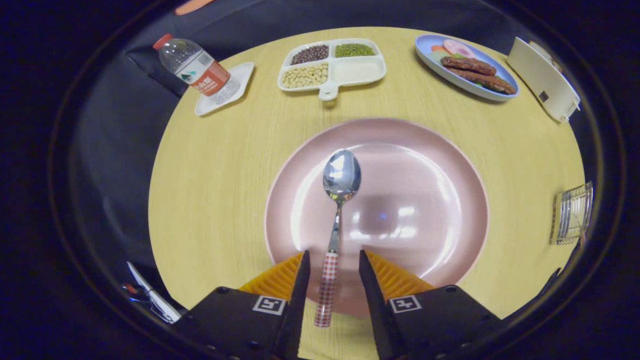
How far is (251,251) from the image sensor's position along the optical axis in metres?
0.19

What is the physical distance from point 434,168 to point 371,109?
116 millimetres

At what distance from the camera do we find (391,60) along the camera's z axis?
8.80 inches

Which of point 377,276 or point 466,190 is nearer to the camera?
point 377,276

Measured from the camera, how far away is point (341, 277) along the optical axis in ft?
0.51

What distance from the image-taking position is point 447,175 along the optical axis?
0.15 metres

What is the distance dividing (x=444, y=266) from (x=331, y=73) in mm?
312

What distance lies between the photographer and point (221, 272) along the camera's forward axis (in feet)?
0.65

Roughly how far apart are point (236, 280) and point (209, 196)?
0.476ft

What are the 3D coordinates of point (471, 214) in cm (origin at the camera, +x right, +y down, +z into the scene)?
(15.1, 4.1, 12.7)

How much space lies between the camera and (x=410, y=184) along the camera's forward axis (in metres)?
0.17

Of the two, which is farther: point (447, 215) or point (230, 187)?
point (230, 187)

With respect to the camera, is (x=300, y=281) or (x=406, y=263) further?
(x=406, y=263)

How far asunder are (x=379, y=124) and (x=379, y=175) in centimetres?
6.1

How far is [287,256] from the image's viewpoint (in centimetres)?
15.8

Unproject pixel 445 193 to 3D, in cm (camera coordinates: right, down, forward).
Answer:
(12.8, 1.6, 15.0)

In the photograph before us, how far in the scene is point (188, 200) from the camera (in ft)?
0.80
